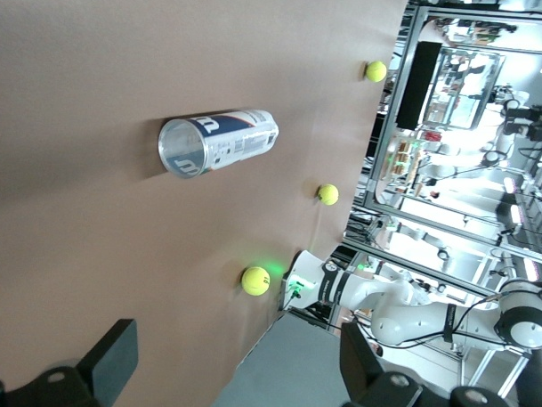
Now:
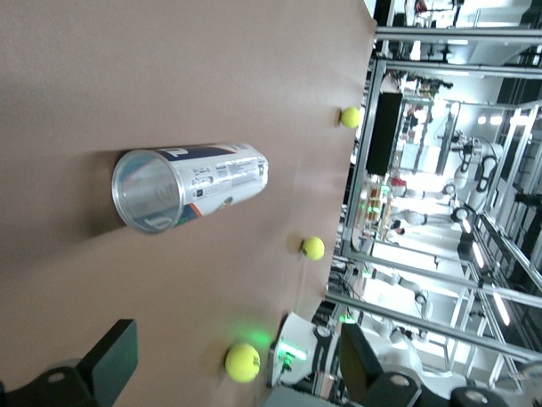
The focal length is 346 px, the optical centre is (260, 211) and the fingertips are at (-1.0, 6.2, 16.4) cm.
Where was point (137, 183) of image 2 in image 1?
[175, 142]
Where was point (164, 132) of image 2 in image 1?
[196, 99]
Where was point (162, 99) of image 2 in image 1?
[195, 73]
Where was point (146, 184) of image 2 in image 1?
[182, 143]
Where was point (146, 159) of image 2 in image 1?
[182, 127]
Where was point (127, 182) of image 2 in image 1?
[169, 141]
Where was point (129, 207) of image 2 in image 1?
[170, 158]
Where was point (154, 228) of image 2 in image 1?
[187, 174]
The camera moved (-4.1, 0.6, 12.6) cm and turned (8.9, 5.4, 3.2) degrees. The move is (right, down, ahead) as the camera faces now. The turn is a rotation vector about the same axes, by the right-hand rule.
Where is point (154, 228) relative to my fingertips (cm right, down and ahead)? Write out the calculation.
Same point in image 1: (187, 174)
Lens distortion: small
Corrected for the turn = (187, 174) rotated by (-8.9, -5.4, -3.2) degrees = (152, 233)
Parallax in y = 233 - 228 = 5 px, too small to triangulate
Depth by eye ≈ 31.7 cm
Right of the camera = (x - centre x) * depth / focal length = (154 - 260) * 31.7 / 346 = -9.7 cm
Down from the camera = (y - centre y) * depth / focal length = (228 - 211) * 31.7 / 346 = 1.6 cm
From the fingertips = (right, down, depth) - fingertips = (-9.7, 1.6, 31.7) - (-1.0, 6.2, 16.4) = (-8.7, -4.6, 15.3) cm
If I closed now, would that point be between the fingertips? no
